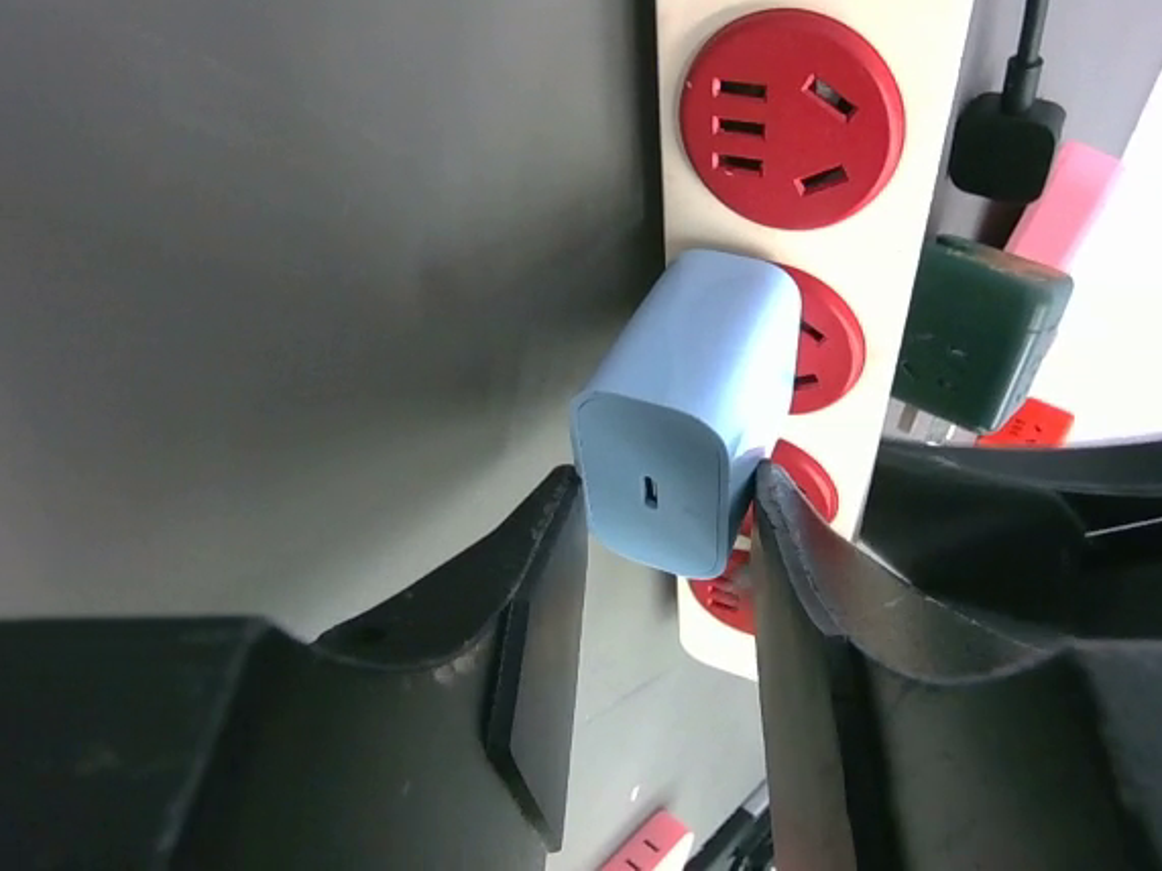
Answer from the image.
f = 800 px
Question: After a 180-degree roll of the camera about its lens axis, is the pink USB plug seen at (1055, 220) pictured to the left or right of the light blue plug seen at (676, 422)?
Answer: left

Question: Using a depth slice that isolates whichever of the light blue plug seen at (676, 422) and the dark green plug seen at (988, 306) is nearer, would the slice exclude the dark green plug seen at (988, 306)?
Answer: yes

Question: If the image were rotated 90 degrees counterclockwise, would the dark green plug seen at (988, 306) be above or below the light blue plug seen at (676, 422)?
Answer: above

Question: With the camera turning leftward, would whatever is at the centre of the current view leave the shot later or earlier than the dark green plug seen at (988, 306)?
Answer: later

